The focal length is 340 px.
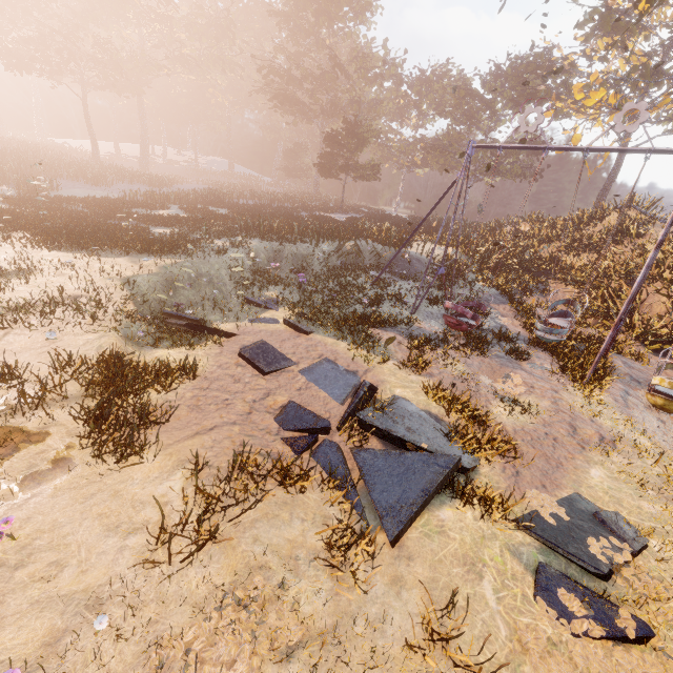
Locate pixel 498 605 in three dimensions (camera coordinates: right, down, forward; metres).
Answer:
(2.04, 3.38, 4.23)

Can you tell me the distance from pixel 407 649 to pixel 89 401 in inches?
257

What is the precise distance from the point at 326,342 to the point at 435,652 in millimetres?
7557

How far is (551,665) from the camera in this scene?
3.70 m

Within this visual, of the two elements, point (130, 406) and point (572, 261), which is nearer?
point (130, 406)

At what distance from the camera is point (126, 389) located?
6.62m

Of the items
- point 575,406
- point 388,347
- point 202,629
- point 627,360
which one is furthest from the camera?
point 627,360

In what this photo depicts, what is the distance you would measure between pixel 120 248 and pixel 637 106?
17.0m

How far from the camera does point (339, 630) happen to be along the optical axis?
3617 millimetres

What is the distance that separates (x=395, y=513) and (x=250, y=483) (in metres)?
2.19

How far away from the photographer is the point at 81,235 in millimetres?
13812

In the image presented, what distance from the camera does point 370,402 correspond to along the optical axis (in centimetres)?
780

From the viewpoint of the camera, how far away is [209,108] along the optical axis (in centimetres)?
6731

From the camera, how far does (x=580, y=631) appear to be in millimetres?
4012

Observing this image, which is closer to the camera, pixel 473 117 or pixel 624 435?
pixel 624 435

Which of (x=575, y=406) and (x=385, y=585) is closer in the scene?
(x=385, y=585)

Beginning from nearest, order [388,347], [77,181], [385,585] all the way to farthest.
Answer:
[385,585] < [388,347] < [77,181]

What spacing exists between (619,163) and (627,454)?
43179 mm

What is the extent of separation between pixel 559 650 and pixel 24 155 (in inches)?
2087

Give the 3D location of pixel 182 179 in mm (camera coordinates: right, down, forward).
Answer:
(-24650, -25155, 53844)

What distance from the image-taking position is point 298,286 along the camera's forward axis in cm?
1508

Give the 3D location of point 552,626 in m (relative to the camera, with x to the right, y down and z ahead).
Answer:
(2.61, 3.49, 4.06)

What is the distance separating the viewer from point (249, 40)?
59.1 meters
